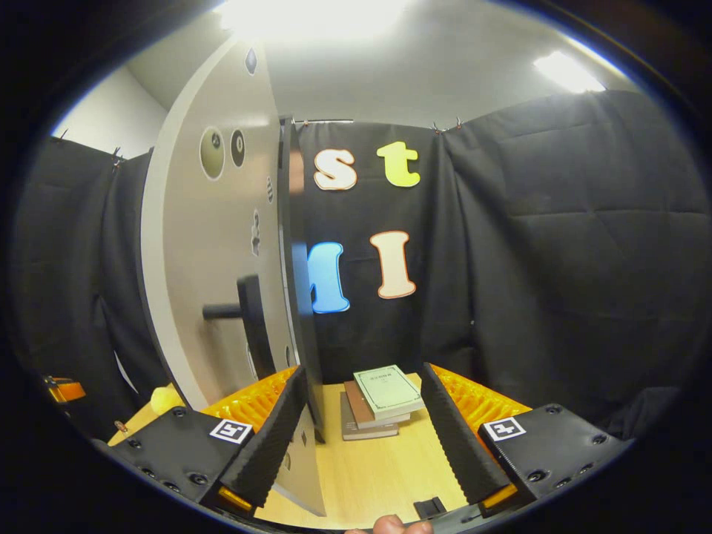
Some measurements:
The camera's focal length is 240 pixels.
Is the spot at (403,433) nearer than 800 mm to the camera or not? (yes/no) Yes
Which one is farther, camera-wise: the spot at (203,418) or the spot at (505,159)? spot at (505,159)
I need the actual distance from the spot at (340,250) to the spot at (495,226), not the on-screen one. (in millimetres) 602
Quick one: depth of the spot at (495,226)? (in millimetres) 726
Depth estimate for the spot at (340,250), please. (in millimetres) 942
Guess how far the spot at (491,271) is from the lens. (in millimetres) 750
